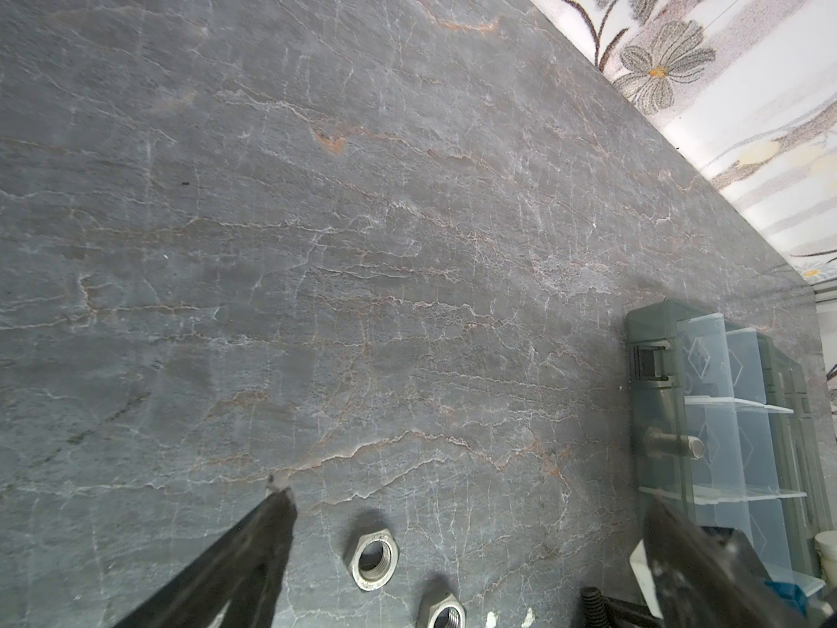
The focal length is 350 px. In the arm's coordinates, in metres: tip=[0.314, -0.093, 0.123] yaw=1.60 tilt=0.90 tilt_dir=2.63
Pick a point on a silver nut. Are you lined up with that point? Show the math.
Silver nut: pixel (370, 568)
Where the gripper would land if lowered vertically: (350, 462)
Offset right in the picture ≈ 0.014 m
Offset up in the picture ≈ -0.048 m
Picture right, in the arm's axes = (cos(yaw), sin(yaw)) = (cos(1.60), sin(1.60)) = (-0.029, 1.000)
Picture up, in the arm's axes = (-sin(yaw), cos(yaw)) = (-1.000, -0.029)
Move = offset right × picture right + offset up × picture up = 0.014 × (-0.029, 1.000) + (-0.048) × (-1.000, -0.029) = (0.048, 0.015) m
Goal = tip + move = (0.314, -0.093) + (0.048, 0.015) = (0.362, -0.078) m
Length of the move = √(0.048² + 0.015²) = 0.050 m
Lined up (within 0.02 m)? 0.050 ≥ 0.02, so no
